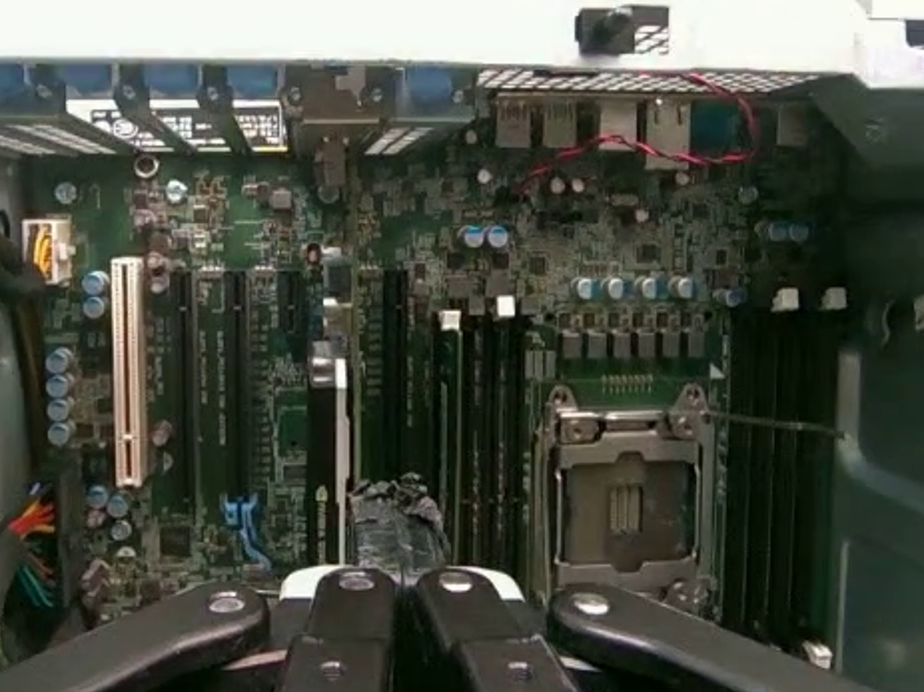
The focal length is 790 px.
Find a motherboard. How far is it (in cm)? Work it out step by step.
Location: (489, 312)
Edge pixels: (47, 362), (731, 348)
Span in pixels = √((731 - 47)² + (362 - 348)²) = 684 px
Physical span ≈ 27.2 cm
Distance from the camera = focal length × physical span / span in pixels = 790 × 27.2 / 684 = 31.4 cm
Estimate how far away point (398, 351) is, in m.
0.308
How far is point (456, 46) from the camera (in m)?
0.158
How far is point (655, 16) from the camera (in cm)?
16.1
